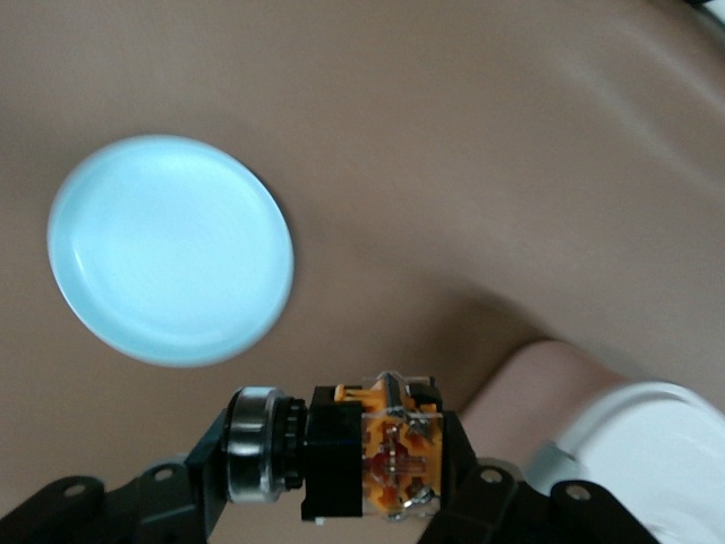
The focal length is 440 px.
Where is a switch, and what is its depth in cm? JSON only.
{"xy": [340, 455], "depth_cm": 12.8}
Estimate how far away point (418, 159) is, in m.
0.382
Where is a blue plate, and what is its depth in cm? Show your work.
Location: (169, 266)
Endpoints: (82, 163), (259, 339)
Span in the image = sqrt((259 - 82)**2 + (339 - 163)**2) = 250 px
Real span ~ 19.4 cm
Distance from the camera = focal length * real span / span in the image = 440 * 19.4 / 250 = 34.1 cm
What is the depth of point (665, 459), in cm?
31.9
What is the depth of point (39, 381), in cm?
38.1
